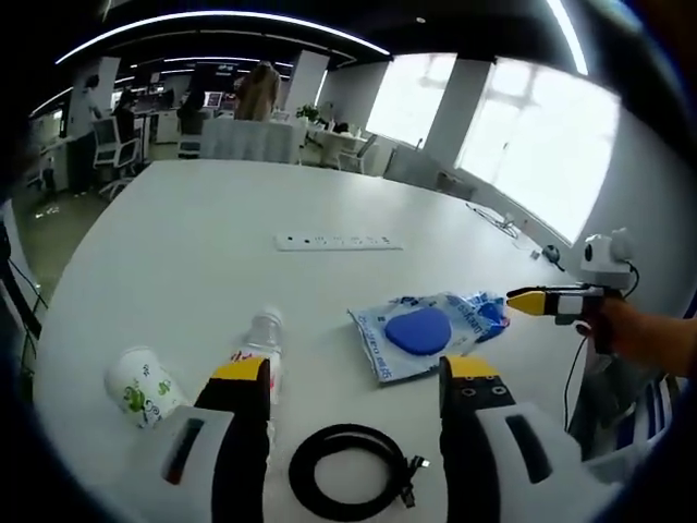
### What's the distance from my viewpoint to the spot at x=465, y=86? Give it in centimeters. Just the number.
212.7

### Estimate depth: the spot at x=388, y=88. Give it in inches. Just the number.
137.5

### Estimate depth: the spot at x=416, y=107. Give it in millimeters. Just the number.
3019

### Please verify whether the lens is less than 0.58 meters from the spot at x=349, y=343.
yes

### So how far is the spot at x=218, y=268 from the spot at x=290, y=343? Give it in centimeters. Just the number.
16.8

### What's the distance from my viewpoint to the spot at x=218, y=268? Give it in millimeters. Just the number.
309

